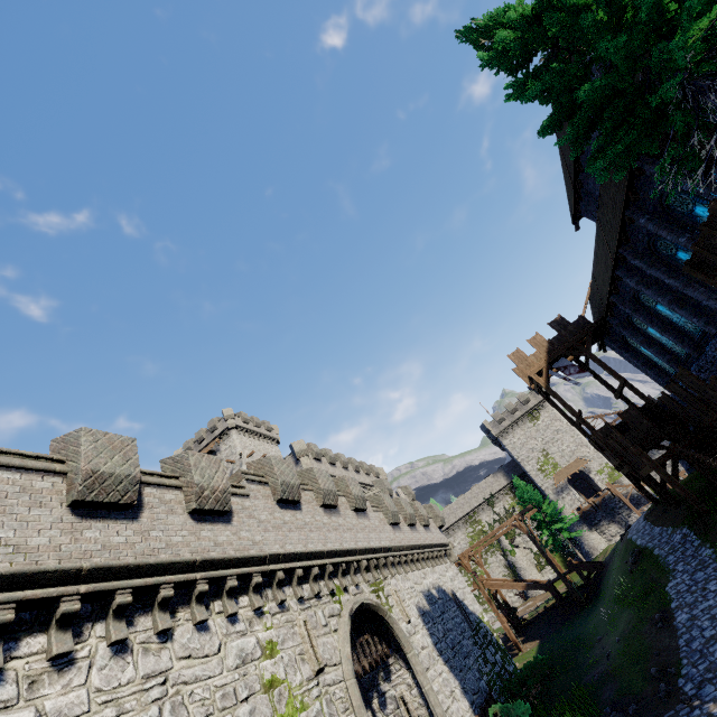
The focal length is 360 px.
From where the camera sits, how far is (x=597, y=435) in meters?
23.9

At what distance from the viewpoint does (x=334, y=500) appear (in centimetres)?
1667

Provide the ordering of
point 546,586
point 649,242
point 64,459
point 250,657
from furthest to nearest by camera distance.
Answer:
point 546,586 → point 649,242 → point 250,657 → point 64,459

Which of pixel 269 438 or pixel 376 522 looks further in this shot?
pixel 269 438

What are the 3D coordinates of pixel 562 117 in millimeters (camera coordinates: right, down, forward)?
(6648, -7850, 11656)

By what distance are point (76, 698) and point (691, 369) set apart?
3080 cm

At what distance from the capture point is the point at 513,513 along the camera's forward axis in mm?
56281

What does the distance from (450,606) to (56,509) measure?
22.0 meters

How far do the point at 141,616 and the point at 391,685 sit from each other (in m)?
12.1

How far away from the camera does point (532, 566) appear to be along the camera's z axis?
173ft

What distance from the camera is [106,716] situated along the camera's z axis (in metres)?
6.25

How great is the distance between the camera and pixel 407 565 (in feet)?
67.5

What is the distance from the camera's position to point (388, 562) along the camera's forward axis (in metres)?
18.4

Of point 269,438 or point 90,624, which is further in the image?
point 269,438

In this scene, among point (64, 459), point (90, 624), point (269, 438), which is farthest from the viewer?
point (269, 438)

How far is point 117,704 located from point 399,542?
53.0 feet

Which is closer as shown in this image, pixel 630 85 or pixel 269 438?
pixel 630 85

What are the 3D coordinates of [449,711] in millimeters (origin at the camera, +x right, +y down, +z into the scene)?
(3647, 14119, 14320)

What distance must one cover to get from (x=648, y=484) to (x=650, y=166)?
58.9ft

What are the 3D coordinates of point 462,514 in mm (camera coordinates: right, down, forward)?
(17109, 25802, 59188)

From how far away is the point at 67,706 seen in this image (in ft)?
19.5

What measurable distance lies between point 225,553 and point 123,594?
114 inches

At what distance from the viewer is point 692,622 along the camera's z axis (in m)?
12.3
